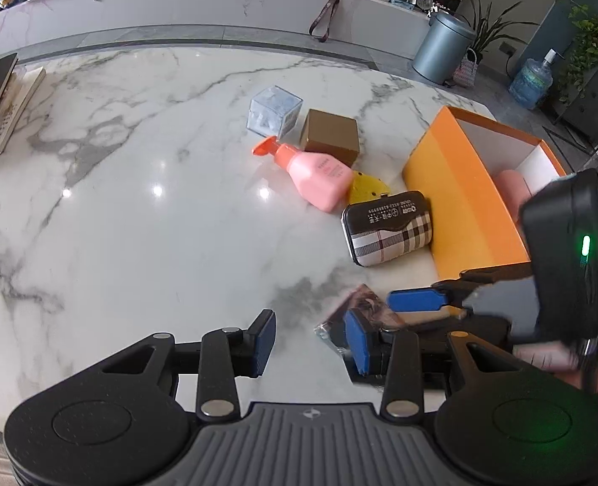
Looking at the spot at pixel [145, 317] and the table seen at [140, 222], what sits nearer the lens is the spot at pixel [145, 317].
The camera sees the spot at pixel [73, 229] at a depth of 251 mm.
The estimated depth of the orange box seen at [466, 200] from the camera is 273 mm.
The straight-line distance between the spot at pixel [434, 369] and the table seen at [140, 222] is 276 mm.
The spot at pixel [409, 365] appears at a camera distance of 76 mm.
The image puts the spot at pixel [170, 211] at a depth of 286 mm.
In this image, the depth of the spot at pixel [434, 369] is roughly 85 mm.
